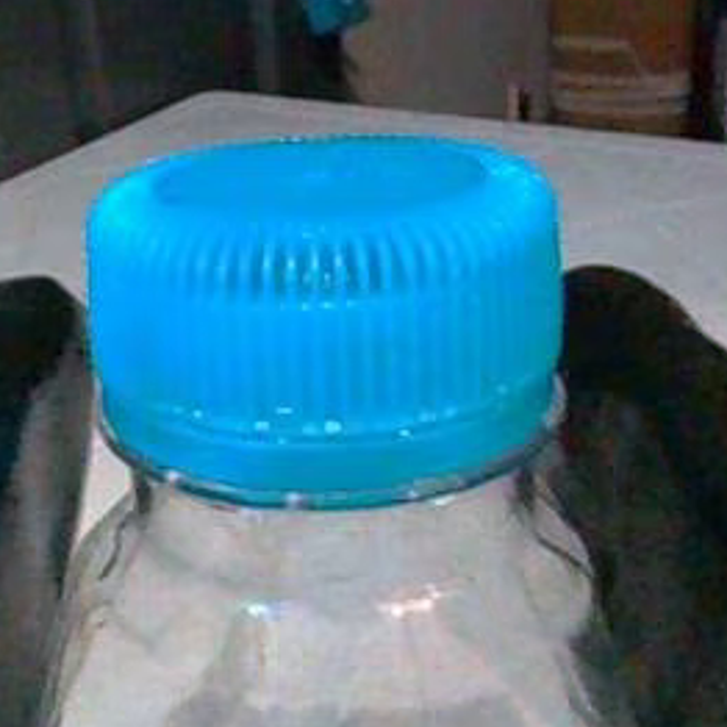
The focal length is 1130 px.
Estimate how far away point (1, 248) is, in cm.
64.5
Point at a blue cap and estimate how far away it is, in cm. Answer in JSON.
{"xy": [326, 306], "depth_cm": 6.7}
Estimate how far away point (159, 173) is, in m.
0.09
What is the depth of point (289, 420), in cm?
6.9
